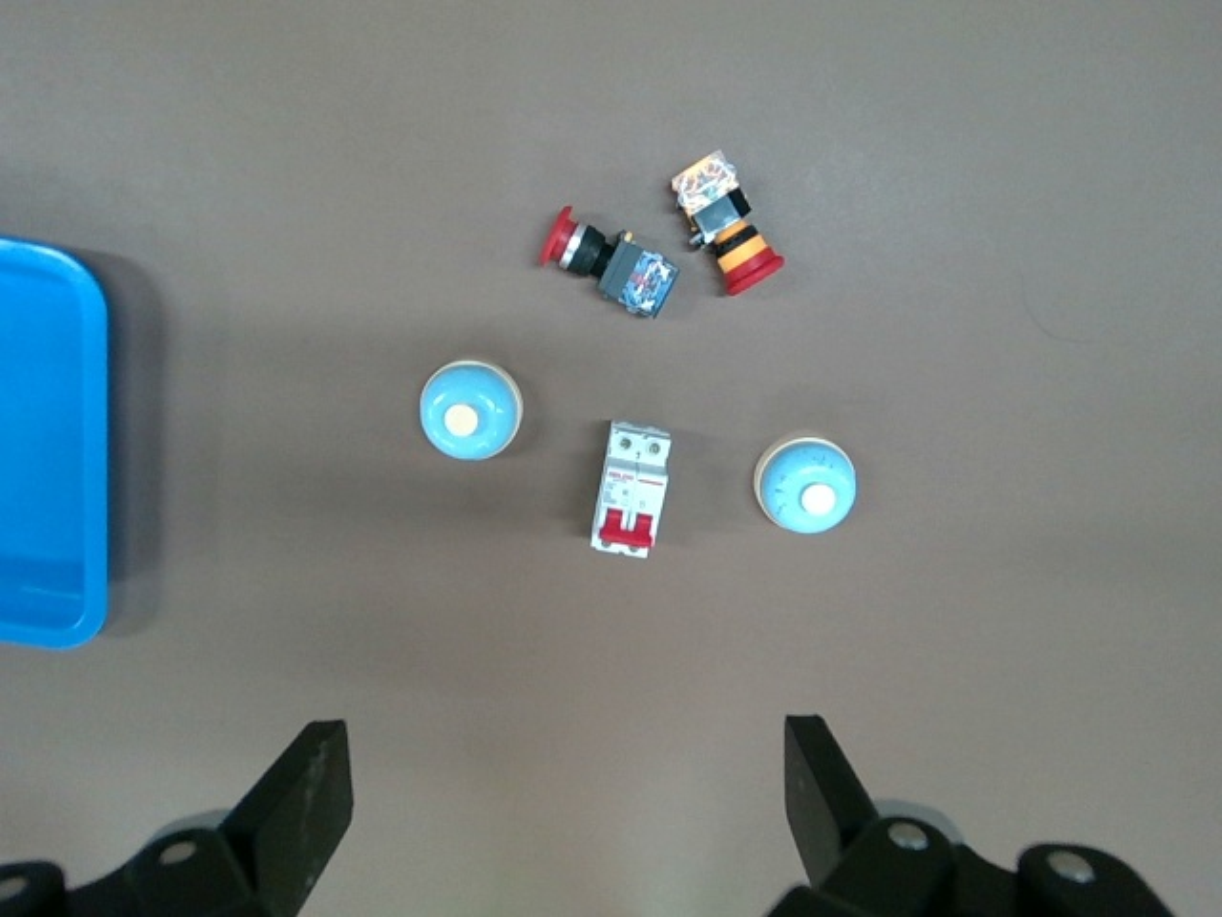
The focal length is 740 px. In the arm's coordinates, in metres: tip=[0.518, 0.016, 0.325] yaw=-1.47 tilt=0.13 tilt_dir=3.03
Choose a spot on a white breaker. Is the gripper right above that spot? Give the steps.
White breaker: at (634, 478)
Where the gripper would land: (606, 430)
Error right in the image ≈ 0.018 m
Error up in the image ≈ -0.015 m
Image right, in the arm's axes = (cos(yaw), sin(yaw)) = (cos(-1.47), sin(-1.47)) = (0.101, -0.995)
Image up, in the arm's axes = (-sin(yaw), cos(yaw)) = (0.995, 0.101)
Move = error right × image right + error up × image up = 0.018 × (0.101, -0.995) + (-0.015) × (0.995, 0.101) = (-0.013, -0.019) m
New position = tip + move = (0.518, 0.016) + (-0.013, -0.019) = (0.505, -0.003) m
Length of the move = √((-0.013)² + (-0.019)²) = 0.023 m
Lined up (within 0.02 m)? 0.023 ≥ 0.02, so no
